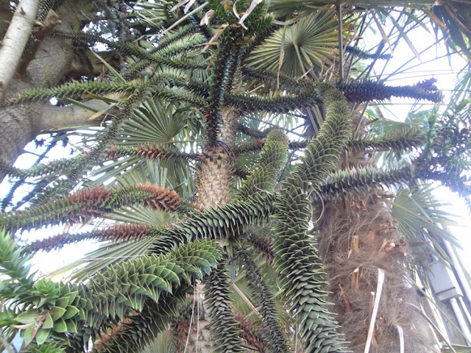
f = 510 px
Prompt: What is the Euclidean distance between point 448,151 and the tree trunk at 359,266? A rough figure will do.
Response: 0.5 m.

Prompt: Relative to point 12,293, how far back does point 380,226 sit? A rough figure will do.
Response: 0.9 m.

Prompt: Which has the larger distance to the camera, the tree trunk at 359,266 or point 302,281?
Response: The tree trunk at 359,266.

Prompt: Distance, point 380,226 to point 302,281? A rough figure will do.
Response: 0.8 m.

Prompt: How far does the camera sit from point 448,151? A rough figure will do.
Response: 1.4 m.

